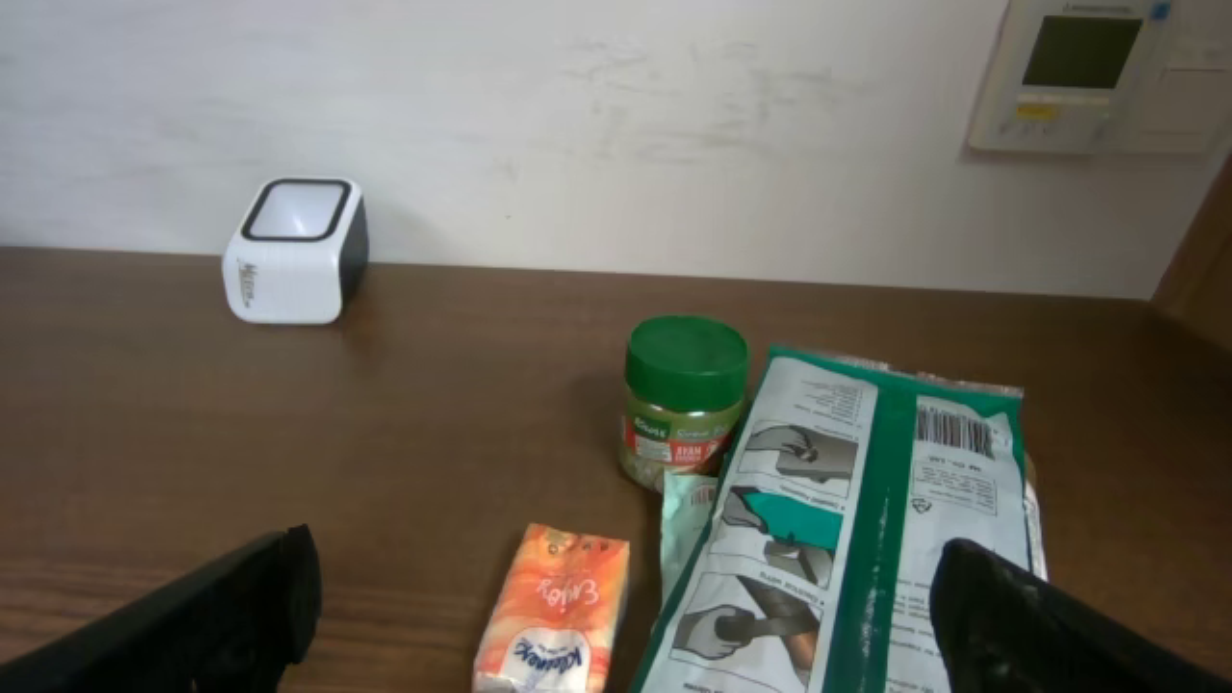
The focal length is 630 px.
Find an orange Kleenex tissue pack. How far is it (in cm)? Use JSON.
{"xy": [549, 636], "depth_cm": 24.3}
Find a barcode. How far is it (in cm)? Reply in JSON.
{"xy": [959, 432], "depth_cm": 31.5}
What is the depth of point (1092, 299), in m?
0.632
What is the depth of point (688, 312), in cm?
56.0
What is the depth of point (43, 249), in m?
0.612
